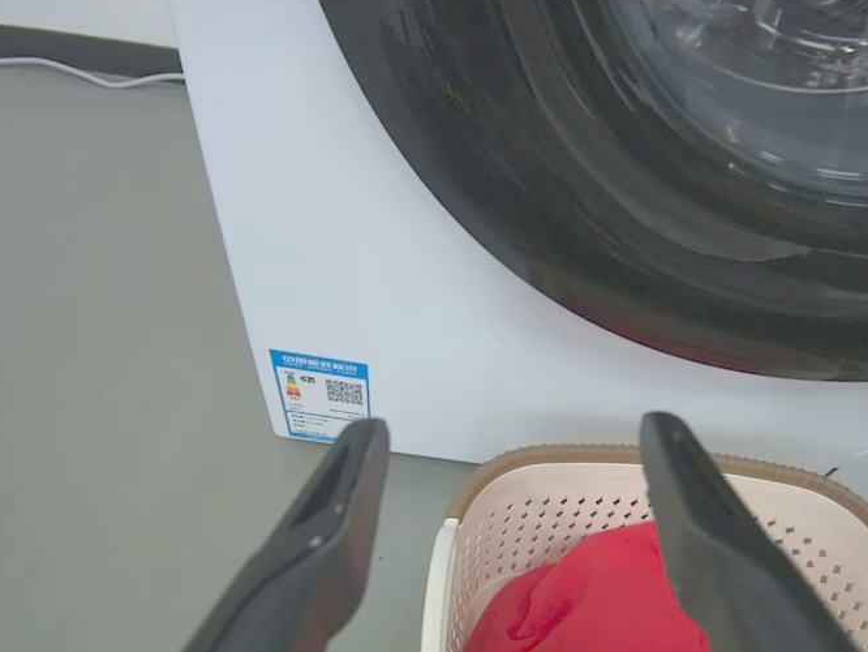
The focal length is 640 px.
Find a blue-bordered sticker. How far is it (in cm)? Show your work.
Pixel: (319, 382)
Opposite edges: (280, 393), (369, 406)
Apparent size = √((369 − 280)² + (406 − 393)²) = 90 px
Actual size ≈ 7.2 cm
Distance from the camera = focal length × actual size ÷ apparent size = 640 × 7.2 ÷ 90 = 51.2 cm
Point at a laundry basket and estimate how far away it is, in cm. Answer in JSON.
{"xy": [551, 493], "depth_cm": 45.4}
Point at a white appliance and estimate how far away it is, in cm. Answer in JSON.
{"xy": [377, 295], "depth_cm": 40.8}
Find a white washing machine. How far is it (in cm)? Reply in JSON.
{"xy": [841, 171], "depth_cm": 31.4}
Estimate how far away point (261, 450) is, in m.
0.579
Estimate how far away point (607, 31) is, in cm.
27.2
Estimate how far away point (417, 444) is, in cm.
54.7
